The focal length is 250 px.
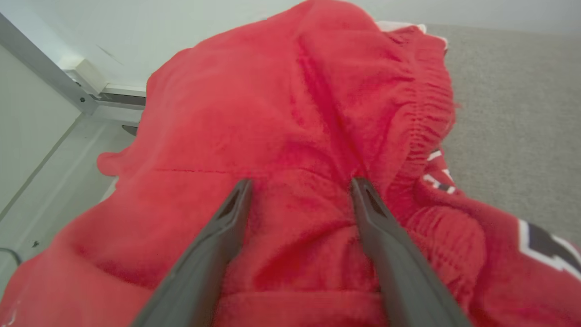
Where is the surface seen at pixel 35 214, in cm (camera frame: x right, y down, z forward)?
(-65.8, 12.9, 60.3)

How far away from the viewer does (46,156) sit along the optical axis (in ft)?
1.96

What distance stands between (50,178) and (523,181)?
92.0cm

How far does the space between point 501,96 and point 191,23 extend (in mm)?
468

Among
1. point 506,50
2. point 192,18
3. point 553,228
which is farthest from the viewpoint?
point 192,18

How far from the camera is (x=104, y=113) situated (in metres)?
0.65

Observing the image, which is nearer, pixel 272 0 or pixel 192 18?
pixel 272 0

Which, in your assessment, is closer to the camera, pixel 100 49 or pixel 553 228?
pixel 553 228

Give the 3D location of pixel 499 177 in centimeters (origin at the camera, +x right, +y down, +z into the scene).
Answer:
(11.3, 0.7, 12.3)

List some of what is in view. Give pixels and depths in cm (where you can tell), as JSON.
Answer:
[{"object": "metal bar", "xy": [34, 63], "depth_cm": 53.0}, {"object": "pale wall", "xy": [128, 27], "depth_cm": 47.4}, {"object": "red garment", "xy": [288, 87]}]

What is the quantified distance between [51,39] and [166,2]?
34.5cm

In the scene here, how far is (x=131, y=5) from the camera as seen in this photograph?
17.19 inches

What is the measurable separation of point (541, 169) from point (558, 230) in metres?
0.04

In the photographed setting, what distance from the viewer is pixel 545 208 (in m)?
0.11

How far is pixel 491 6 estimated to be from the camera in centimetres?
30.0

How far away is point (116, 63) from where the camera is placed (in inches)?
21.88

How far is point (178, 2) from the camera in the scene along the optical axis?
0.41m

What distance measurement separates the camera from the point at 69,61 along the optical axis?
22.60 inches
